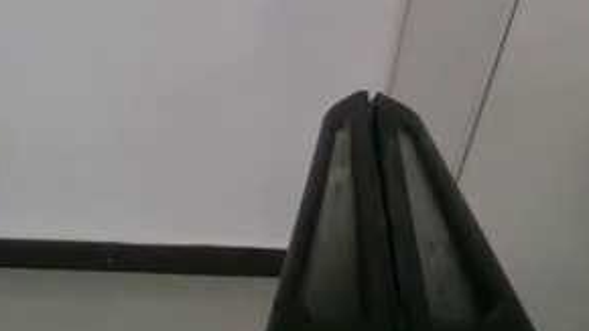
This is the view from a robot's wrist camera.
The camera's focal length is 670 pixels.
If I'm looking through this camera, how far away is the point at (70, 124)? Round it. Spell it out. Thirty-two inches
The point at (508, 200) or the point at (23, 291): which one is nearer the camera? The point at (508, 200)
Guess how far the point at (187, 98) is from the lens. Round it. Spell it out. Thirty inches
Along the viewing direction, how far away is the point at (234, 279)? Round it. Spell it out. Thirty-nine inches
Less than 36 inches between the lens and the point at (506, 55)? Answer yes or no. Yes
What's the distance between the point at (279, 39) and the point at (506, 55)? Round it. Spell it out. Thirteen inches
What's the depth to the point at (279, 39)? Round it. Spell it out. Twenty-eight inches
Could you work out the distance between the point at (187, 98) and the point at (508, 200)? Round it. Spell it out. Sixteen inches
